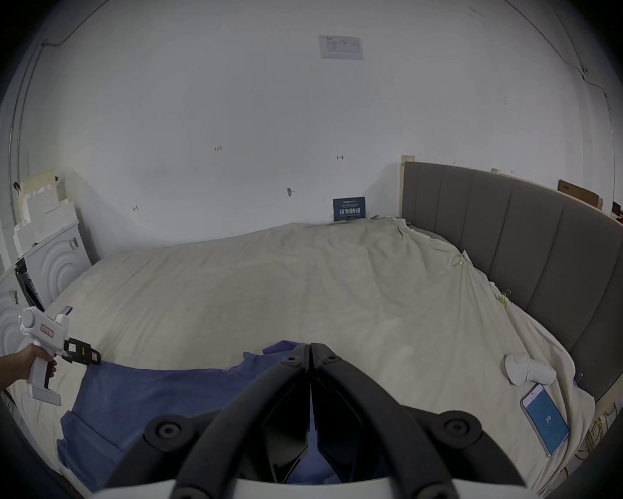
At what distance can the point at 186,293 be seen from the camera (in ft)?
1.78

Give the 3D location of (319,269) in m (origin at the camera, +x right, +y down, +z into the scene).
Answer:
(0.025, 0.060, 0.604)

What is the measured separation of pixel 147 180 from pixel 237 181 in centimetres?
58.2

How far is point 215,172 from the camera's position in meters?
0.94

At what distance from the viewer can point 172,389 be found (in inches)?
10.20

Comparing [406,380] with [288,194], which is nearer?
[406,380]

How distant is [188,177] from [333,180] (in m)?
0.78

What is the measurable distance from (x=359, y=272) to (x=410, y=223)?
1.600 feet

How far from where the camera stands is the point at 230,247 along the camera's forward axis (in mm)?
863

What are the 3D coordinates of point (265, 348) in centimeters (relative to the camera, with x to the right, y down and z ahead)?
(-8.7, 18.4, 34.4)

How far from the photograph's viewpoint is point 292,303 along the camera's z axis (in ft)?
1.57

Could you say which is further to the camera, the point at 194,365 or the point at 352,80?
the point at 352,80

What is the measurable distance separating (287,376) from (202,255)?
2.850 feet

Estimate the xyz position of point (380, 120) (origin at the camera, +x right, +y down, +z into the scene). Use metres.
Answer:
(0.358, -0.680, 0.898)

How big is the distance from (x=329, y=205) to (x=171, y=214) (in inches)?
35.91

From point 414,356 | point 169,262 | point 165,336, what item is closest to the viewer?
point 414,356

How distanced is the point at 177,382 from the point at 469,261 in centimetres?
80.1

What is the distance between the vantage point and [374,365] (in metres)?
0.30

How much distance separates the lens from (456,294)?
408 mm

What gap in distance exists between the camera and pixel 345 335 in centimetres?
37.3

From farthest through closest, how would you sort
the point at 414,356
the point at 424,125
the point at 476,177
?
1. the point at 424,125
2. the point at 476,177
3. the point at 414,356

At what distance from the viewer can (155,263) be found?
783mm

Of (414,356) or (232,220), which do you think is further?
(232,220)
